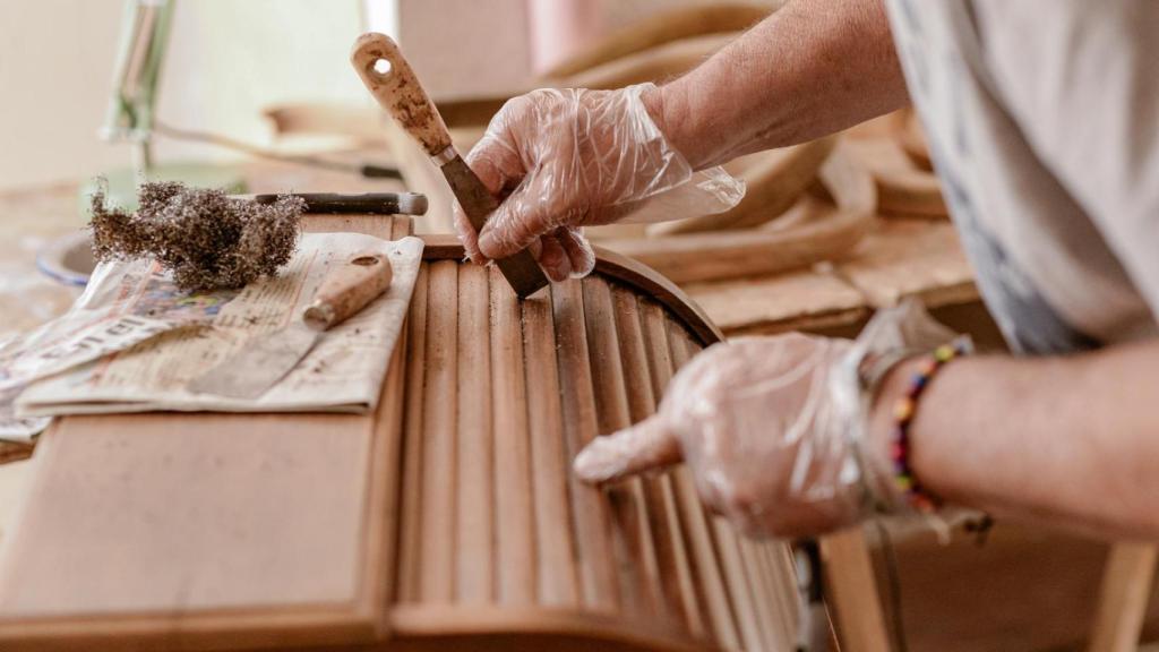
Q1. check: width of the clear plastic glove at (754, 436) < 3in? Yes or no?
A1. No.

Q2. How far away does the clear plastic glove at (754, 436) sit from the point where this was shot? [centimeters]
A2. 91.7cm.

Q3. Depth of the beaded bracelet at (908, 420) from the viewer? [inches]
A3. 35.2in.

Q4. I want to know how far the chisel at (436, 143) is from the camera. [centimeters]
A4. 112.9cm.

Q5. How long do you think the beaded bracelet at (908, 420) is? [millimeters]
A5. 86mm.

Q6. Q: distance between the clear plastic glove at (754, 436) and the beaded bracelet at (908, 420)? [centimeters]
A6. 8.5cm.

